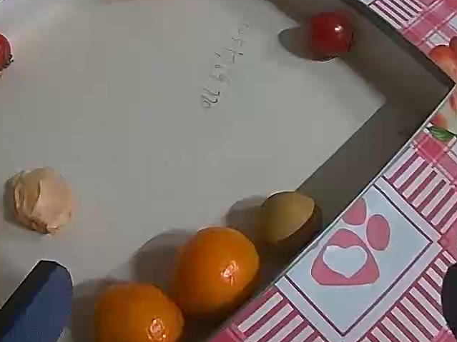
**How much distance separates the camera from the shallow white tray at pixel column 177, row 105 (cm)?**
21.4 cm

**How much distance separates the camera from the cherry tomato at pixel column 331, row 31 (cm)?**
21.8 cm

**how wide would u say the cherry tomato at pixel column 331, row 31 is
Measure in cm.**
2.3 cm

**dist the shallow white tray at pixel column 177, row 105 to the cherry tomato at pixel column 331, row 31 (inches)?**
3.4 in

